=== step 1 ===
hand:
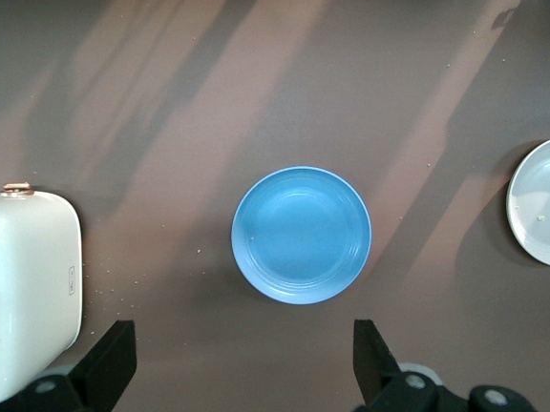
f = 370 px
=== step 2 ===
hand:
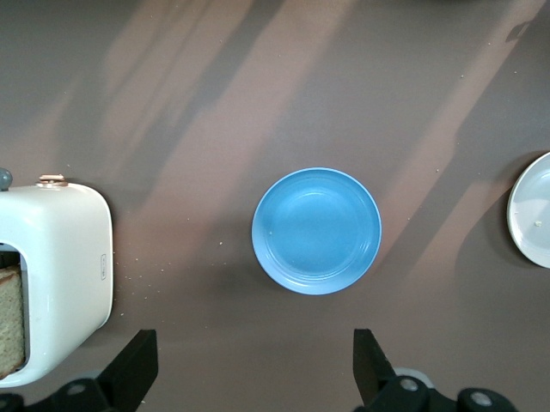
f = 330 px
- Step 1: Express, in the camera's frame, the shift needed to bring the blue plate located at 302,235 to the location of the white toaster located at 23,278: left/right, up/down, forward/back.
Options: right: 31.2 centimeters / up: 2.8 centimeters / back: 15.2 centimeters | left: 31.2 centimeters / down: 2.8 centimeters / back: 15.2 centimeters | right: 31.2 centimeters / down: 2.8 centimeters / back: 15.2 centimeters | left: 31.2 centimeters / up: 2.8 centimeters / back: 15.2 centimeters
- left: 31.2 centimeters / down: 2.8 centimeters / back: 15.2 centimeters
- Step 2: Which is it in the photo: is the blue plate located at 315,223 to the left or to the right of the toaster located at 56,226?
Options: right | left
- right
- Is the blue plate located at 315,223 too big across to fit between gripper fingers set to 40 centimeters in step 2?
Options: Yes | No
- No
